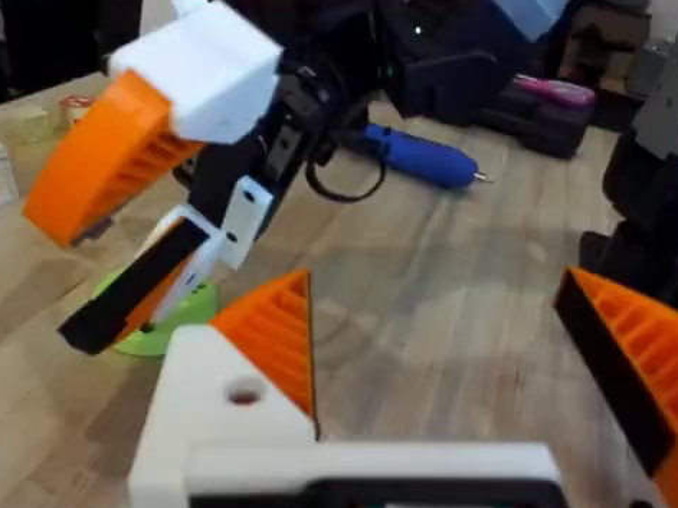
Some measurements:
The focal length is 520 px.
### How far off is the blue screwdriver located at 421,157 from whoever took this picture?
Somewhere near 61.8 cm.

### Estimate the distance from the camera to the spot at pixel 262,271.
Looks like 45.2 cm.

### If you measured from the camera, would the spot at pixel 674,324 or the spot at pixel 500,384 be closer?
The spot at pixel 674,324 is nearer.

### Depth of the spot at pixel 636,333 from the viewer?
Depth: 14.6 cm.

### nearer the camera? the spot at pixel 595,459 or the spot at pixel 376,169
The spot at pixel 595,459 is nearer.

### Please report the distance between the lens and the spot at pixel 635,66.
170.6 cm, roughly.

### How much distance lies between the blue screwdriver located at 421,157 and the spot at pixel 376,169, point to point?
Approximately 5.8 cm.

